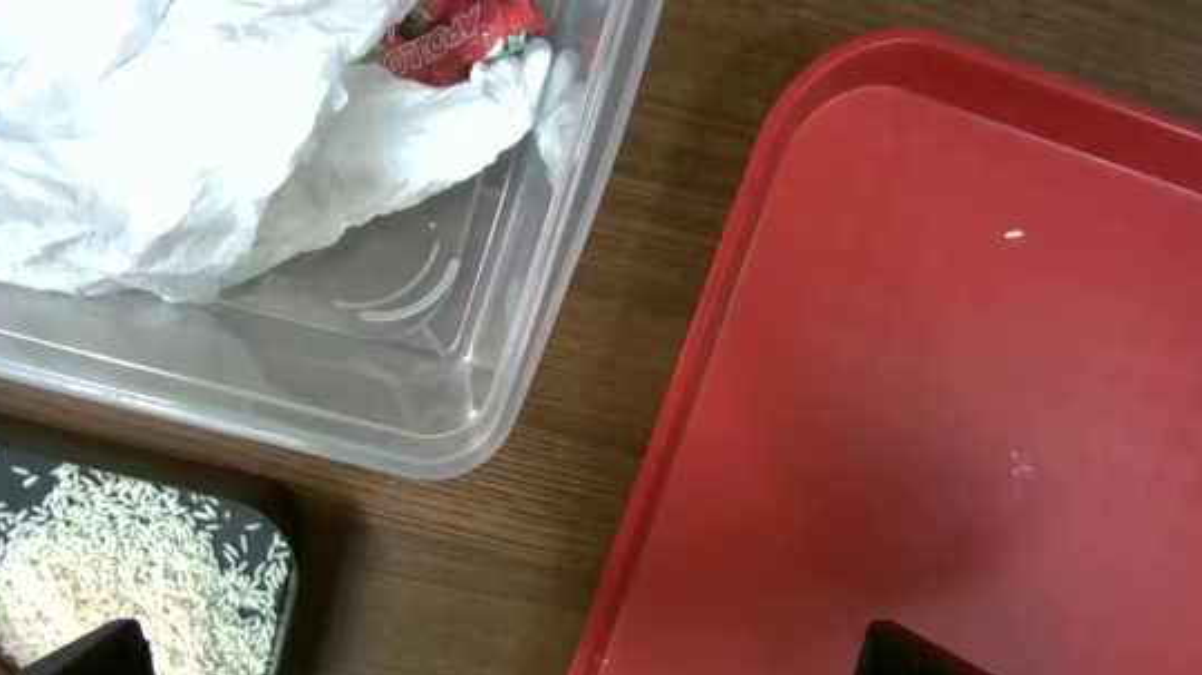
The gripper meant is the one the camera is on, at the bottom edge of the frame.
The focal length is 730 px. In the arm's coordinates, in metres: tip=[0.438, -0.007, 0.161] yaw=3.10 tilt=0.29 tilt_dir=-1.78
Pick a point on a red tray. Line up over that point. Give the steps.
Red tray: pixel (933, 466)
Spot straight below the gripper: (484, 416)
Error right in the picture: about 0.169 m
Error up in the picture: about -0.019 m
Picture right, in the arm's axes = (cos(yaw), sin(yaw)) = (cos(3.10), sin(3.10)) = (-0.999, 0.042)
Picture up, in the arm's axes = (-sin(yaw), cos(yaw)) = (-0.042, -0.999)
Move = error right * picture right + error up * picture up = 0.169 * (-0.999, 0.042) + (-0.019) * (-0.042, -0.999) = (-0.168, 0.026) m
Target = tip + move = (0.438, -0.007) + (-0.168, 0.026) = (0.270, 0.019) m
Length of the move = sqrt((-0.168)^2 + 0.026^2) = 0.170 m
Lined up to begin with (within 0.02 m)? 0.170 >= 0.02, so no
